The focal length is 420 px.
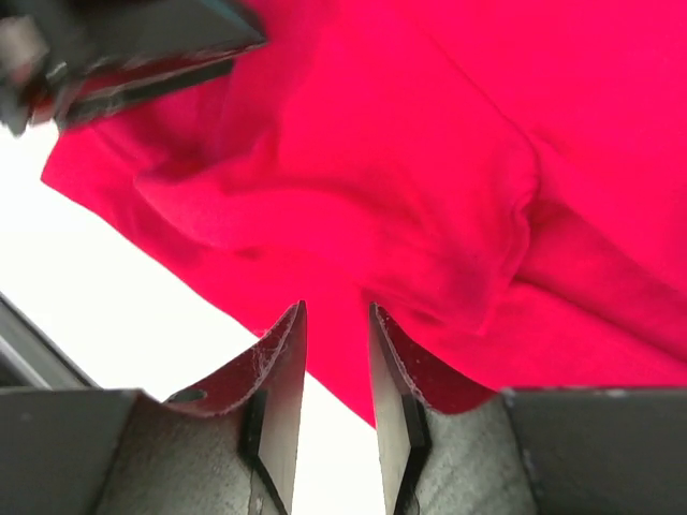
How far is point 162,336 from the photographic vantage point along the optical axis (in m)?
0.243

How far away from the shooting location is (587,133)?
0.472ft

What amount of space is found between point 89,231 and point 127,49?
16.6 centimetres

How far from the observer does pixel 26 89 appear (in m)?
0.124

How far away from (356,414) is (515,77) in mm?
153

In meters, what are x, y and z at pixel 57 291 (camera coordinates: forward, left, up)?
(0.275, 0.188, -0.022)

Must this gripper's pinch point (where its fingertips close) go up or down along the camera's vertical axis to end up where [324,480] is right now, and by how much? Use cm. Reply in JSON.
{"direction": "down", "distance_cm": 9.2}

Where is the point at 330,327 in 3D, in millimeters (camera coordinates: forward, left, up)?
(192, 5, -32)

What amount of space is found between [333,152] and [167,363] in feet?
0.517

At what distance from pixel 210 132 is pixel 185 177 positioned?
2.9cm

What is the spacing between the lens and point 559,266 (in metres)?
0.155

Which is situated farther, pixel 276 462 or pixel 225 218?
pixel 225 218

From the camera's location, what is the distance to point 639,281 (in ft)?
0.483

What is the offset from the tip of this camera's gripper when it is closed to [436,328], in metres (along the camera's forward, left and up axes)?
(0.024, -0.041, -0.008)

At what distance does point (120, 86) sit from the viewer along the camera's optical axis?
0.165 meters

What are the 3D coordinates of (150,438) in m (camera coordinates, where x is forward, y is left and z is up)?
(0.036, 0.017, -0.016)

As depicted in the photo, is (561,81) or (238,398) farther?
(561,81)

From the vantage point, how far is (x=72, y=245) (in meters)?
0.265

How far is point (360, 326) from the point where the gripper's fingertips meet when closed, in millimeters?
40

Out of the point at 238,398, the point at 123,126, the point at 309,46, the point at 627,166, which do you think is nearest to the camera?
the point at 238,398

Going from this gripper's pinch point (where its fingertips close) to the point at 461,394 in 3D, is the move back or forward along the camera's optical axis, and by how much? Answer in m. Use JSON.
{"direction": "back", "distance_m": 0.075}

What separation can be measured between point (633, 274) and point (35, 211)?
0.334 m

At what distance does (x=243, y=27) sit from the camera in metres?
0.162

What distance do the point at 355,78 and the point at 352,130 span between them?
21mm

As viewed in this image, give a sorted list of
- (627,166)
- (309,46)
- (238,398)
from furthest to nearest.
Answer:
(309,46) → (627,166) → (238,398)

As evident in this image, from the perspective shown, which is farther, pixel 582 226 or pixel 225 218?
pixel 225 218

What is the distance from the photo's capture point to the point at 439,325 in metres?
0.172
